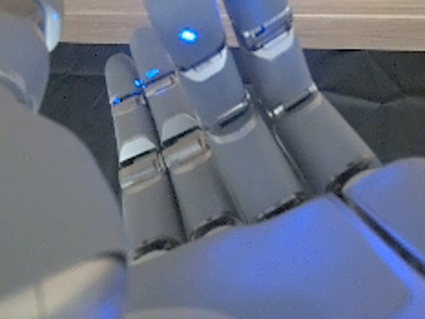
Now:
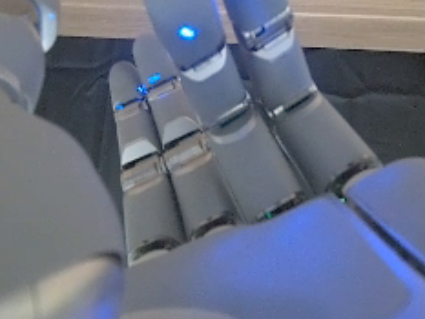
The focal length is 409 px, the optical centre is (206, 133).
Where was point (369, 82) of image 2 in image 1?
[404, 85]
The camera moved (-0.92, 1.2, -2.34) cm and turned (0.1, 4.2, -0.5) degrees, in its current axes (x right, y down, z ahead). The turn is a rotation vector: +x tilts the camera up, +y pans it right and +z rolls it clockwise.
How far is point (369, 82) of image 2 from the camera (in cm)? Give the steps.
Same point in image 1: (404, 85)
Lens distortion: small, but non-square pixels can throw off triangulation
Depth: about 64.0 cm
